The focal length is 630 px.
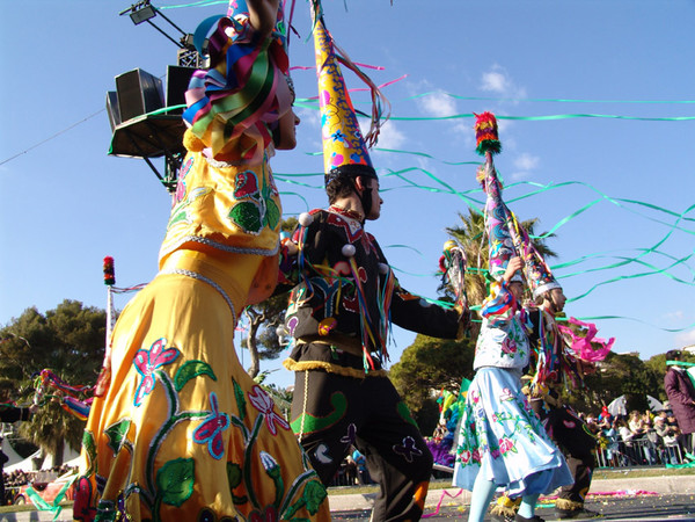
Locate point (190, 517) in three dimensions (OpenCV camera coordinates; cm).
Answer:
(-41, 66, 163)

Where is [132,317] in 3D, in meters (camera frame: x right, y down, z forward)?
(-0.68, 0.18, 1.99)

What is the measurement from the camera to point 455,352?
22438 mm

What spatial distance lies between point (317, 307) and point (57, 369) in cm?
2637

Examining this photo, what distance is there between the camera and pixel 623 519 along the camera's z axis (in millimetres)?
4934

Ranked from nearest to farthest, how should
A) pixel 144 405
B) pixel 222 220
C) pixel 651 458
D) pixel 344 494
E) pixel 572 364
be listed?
1. pixel 144 405
2. pixel 222 220
3. pixel 572 364
4. pixel 344 494
5. pixel 651 458

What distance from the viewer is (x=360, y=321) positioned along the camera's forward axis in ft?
10.2

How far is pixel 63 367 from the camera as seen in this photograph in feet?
86.9

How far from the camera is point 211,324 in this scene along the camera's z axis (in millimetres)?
1961

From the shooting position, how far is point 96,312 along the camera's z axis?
1158 inches

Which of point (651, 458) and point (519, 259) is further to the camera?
point (651, 458)

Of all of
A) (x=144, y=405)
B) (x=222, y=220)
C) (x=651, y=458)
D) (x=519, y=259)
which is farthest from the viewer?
(x=651, y=458)

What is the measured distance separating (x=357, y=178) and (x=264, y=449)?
200 centimetres

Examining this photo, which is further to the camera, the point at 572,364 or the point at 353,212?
the point at 572,364

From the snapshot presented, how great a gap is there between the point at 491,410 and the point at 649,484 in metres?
3.94

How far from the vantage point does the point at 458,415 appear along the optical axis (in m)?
6.65

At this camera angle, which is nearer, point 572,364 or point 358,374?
point 358,374

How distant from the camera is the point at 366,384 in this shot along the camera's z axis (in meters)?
3.05

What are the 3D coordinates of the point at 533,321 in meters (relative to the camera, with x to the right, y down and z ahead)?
(1.71, 0.56, 5.80)

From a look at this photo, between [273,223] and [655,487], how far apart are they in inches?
276

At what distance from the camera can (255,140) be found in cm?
226

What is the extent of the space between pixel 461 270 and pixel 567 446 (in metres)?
2.84

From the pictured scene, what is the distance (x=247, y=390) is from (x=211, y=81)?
1.04 m
